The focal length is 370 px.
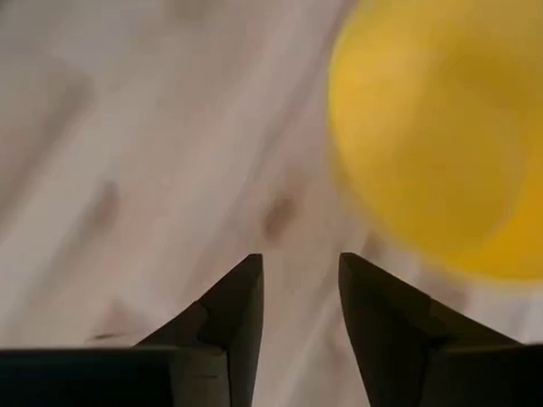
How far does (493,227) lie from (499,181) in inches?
0.84

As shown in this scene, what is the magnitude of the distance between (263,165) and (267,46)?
0.094 metres

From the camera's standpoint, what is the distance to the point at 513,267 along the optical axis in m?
0.126

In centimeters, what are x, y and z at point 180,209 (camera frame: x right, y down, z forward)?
(-6.3, 0.4, 25.5)

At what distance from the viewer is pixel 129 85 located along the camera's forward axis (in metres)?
0.264

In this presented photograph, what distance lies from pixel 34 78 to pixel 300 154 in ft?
0.641

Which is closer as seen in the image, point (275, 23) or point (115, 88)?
point (115, 88)

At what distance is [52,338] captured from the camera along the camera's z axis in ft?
0.768

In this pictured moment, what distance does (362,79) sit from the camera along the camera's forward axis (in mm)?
151

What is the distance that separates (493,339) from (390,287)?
0.94 inches

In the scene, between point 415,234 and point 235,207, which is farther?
point 235,207

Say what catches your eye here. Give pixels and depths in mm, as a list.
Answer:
- bowl (480,135): 163 mm

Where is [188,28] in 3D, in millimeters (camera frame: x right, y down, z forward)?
(-62, -131, 276)

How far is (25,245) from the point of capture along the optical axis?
24.0cm

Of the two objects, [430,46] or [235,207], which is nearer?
[430,46]

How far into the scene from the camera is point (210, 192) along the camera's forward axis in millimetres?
260

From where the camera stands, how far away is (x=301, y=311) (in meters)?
0.255

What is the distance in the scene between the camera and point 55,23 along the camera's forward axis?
0.264 m
